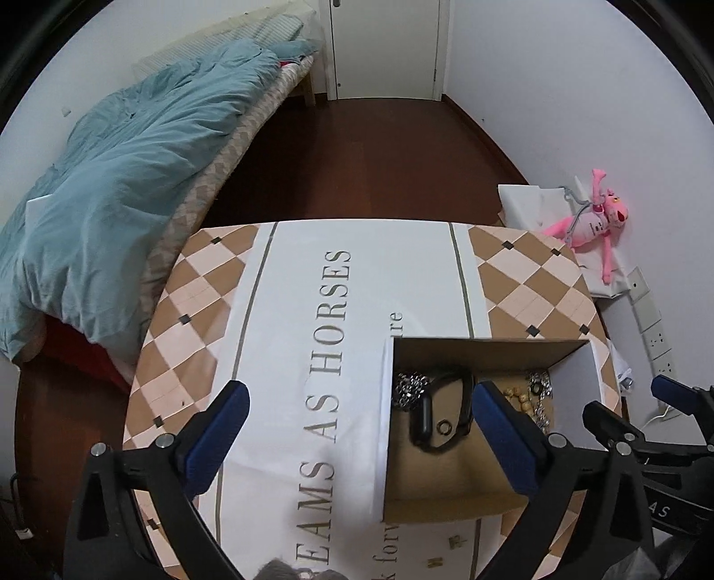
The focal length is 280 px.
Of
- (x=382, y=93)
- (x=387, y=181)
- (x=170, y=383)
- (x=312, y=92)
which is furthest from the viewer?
(x=382, y=93)

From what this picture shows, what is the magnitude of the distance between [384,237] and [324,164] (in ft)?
3.53

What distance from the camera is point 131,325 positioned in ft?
0.86

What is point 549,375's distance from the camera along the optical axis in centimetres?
22.0

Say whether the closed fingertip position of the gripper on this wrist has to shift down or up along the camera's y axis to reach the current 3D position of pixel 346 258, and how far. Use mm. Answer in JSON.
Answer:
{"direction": "up", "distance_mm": 84}

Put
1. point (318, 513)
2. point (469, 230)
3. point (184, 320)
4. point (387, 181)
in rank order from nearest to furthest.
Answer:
point (318, 513) → point (184, 320) → point (469, 230) → point (387, 181)

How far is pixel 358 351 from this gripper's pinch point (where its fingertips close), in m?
0.12

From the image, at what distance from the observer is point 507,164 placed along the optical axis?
45.00 inches

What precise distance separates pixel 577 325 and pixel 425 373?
21.1 centimetres

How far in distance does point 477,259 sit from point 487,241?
38 mm

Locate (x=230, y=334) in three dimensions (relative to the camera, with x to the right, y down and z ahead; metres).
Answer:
(-0.131, 0.032, 0.259)

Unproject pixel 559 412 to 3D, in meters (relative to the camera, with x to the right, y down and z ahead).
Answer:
(0.190, 0.104, 0.193)

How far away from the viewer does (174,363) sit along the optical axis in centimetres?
24.1

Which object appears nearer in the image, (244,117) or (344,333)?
(344,333)

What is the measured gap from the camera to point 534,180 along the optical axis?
94.9 centimetres

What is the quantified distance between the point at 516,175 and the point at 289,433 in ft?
4.65

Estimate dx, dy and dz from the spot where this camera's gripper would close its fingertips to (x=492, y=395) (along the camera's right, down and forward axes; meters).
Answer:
(0.052, 0.001, -0.037)

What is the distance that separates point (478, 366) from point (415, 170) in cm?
116.6

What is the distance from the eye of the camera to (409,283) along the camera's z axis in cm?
28.5

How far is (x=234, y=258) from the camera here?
31.2 cm

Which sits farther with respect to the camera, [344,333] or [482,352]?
[344,333]

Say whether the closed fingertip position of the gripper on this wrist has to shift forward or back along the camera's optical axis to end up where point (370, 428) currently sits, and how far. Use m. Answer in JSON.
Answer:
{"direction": "forward", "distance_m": 0.082}

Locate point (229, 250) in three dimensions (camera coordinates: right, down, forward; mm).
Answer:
(-167, -68, 320)

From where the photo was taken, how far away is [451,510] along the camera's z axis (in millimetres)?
136

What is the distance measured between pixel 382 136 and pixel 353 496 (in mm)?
1623

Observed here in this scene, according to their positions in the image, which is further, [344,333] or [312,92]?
[312,92]

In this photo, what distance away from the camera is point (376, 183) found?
3.607 ft
